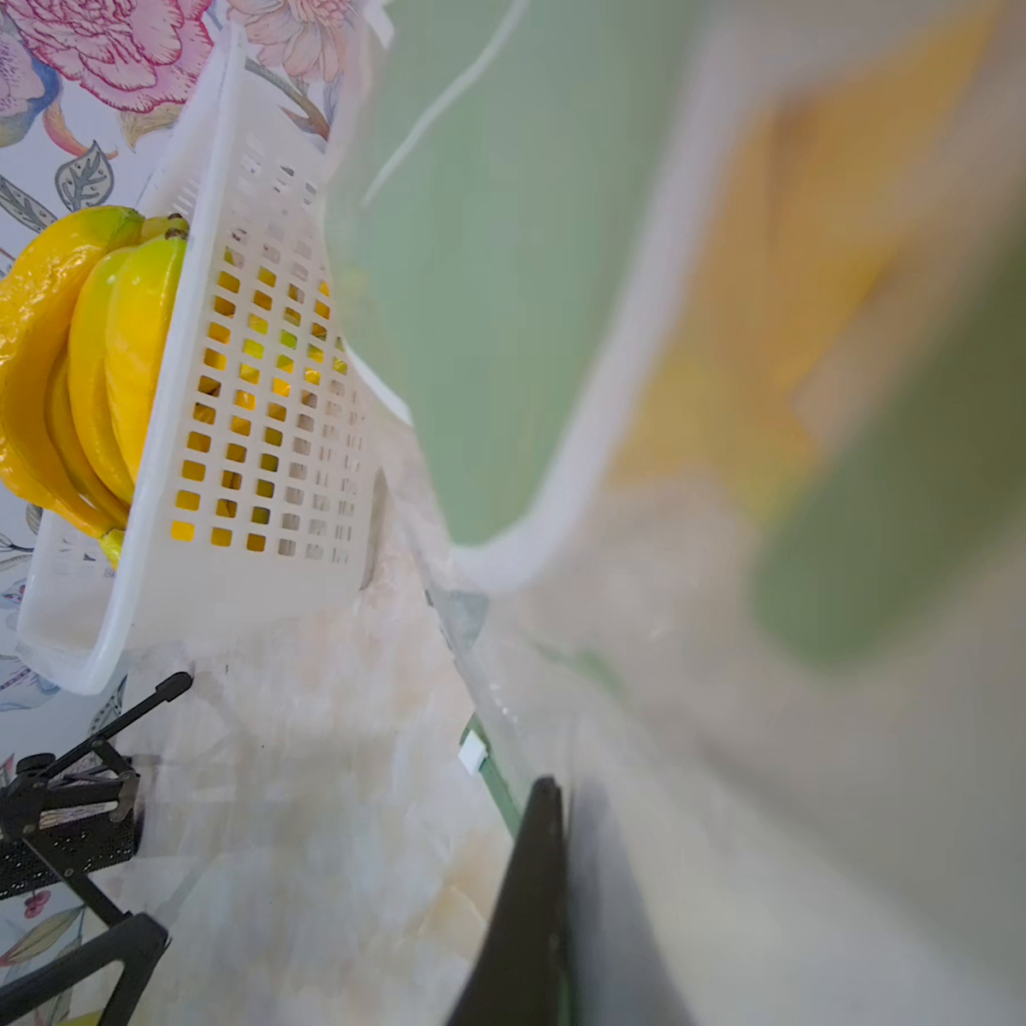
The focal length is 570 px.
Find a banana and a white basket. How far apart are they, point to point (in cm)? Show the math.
Banana: pixel (14, 336), depth ≈ 30.6 cm
White basket: pixel (249, 528), depth ≈ 23.2 cm
Gap across the image ≈ 19.2 cm
Depth gap = 30.6 - 23.2 = 7.4 cm
Straight-line distance = √(gap across the image² + depth gap²) = √(19.2² + 7.4²) = 20.6 cm
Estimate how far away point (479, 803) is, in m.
0.201
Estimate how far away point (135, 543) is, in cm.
18.9
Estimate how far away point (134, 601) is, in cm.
18.8
